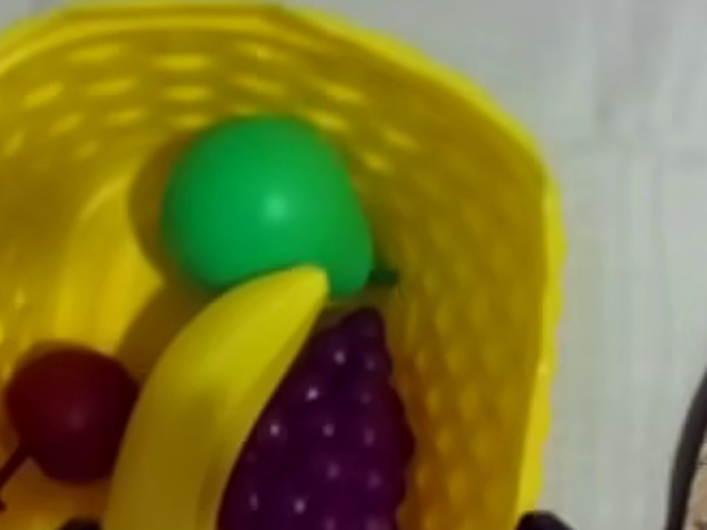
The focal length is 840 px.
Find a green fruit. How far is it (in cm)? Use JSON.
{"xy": [264, 217], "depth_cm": 28.4}
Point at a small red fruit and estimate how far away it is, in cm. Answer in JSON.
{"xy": [72, 388], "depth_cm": 29.0}
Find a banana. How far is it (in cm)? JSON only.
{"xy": [219, 371], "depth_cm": 27.0}
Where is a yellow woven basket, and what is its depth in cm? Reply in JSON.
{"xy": [61, 226], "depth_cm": 32.5}
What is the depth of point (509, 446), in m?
0.243
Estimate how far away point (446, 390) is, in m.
0.283
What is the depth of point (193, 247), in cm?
29.2
